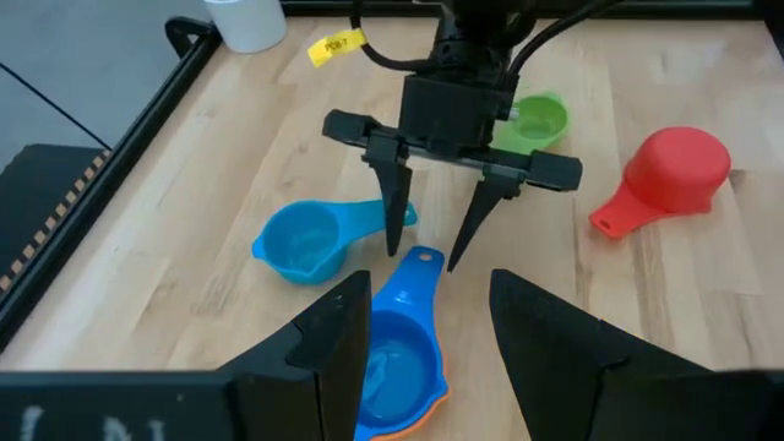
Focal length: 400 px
If crop_x is updated from the red cup at x=676, y=172's center x to the blue measuring cup at x=311, y=230's center x, does the crop move toward the right or left?
Answer:
left
When passing the blue measuring cup at x=311, y=230 over to the red cup at x=676, y=172, does the object travel leftward in the photo?
Answer:
no
